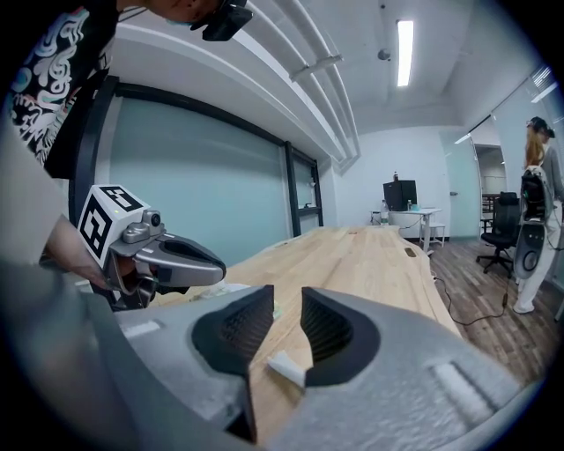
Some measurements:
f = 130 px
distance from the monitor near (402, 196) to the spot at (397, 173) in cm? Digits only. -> 105
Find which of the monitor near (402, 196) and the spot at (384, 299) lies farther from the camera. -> monitor near (402, 196)
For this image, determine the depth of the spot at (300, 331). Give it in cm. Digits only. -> 21
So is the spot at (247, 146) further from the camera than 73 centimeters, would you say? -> yes
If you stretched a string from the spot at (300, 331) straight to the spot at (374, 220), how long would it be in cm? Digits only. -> 288
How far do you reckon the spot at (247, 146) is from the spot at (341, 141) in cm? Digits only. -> 167
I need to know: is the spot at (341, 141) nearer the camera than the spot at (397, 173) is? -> yes
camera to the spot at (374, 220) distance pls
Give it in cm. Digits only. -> 243
